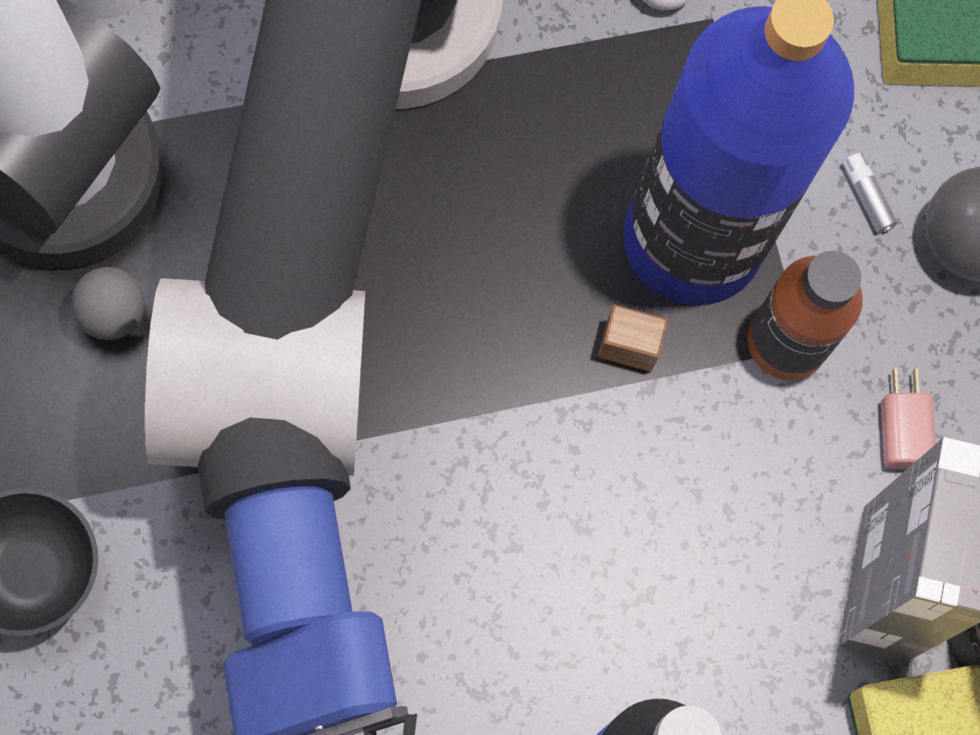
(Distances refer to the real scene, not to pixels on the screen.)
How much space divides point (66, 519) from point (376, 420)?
18.9 centimetres

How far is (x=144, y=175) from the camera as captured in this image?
1.246 meters

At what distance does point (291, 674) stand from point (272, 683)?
16 mm

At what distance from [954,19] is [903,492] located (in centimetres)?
32.7

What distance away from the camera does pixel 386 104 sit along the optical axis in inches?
43.48

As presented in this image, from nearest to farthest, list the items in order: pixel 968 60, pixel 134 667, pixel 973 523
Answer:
pixel 973 523 → pixel 134 667 → pixel 968 60

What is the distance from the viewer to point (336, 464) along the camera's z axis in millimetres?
1128

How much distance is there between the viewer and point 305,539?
1.107 m

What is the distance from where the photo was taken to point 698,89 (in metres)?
1.062

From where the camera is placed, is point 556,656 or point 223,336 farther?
point 556,656

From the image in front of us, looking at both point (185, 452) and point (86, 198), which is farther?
point (86, 198)

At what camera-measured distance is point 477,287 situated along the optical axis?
1.279 meters

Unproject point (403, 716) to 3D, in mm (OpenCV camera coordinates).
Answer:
(-44, 175, 1060)

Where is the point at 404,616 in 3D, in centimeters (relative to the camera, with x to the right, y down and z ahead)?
(-4.9, 14.4, 122.1)

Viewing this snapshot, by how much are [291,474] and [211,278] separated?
0.116m

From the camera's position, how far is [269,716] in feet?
3.625

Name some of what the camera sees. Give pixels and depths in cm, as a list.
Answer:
- box [918,558]: 108.6 cm
- ball [108,303]: 121.6 cm

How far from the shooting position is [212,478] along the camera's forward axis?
1.120m
